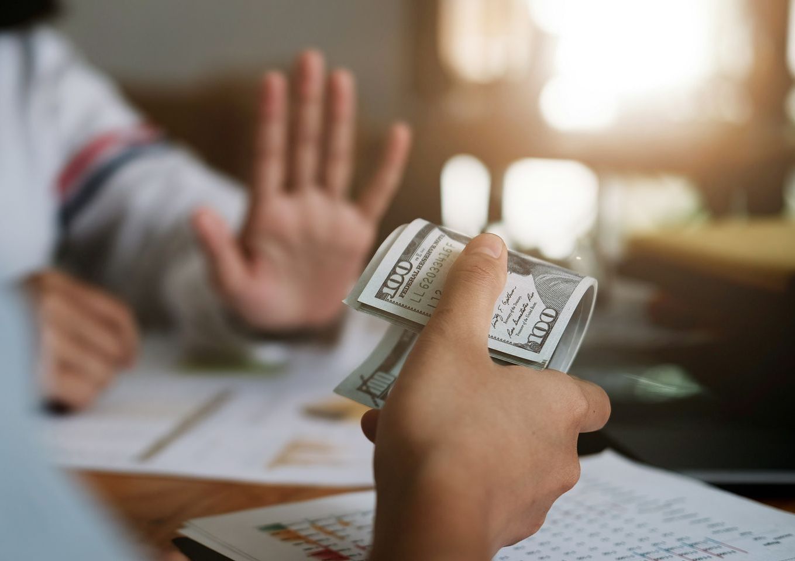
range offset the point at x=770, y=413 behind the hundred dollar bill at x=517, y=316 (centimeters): 12.2
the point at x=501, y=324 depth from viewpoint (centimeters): 41.5
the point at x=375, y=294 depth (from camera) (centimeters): 41.5
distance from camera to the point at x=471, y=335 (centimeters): 39.0
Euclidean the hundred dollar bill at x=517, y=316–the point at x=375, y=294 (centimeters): 5.6
